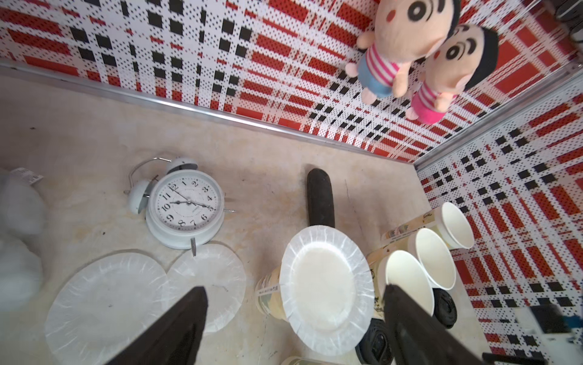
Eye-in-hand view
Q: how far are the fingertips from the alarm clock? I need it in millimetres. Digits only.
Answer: 276
